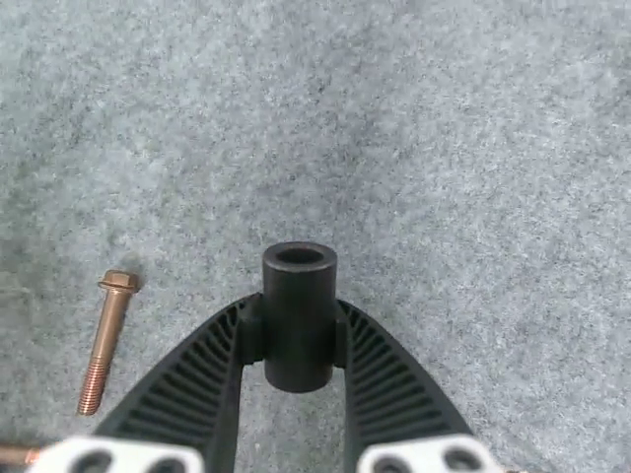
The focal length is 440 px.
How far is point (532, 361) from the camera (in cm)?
21.6
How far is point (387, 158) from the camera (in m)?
0.25
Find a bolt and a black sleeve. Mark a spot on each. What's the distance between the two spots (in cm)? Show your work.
Bolt: pixel (106, 340), depth ≈ 23.6 cm
Black sleeve: pixel (298, 297), depth ≈ 10.6 cm
Difference in the image plane ≈ 11.6 cm
Depth difference = 23.6 − 10.6 = 13.0 cm
Straight-line distance = √(difference in the image plane² + depth difference²) = √(11.6² + 13.0²) = 17.4 cm
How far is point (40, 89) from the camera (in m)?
0.28
